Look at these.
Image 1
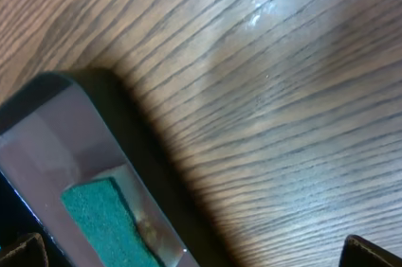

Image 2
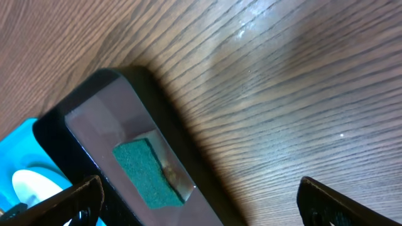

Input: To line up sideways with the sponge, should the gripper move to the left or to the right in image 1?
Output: left
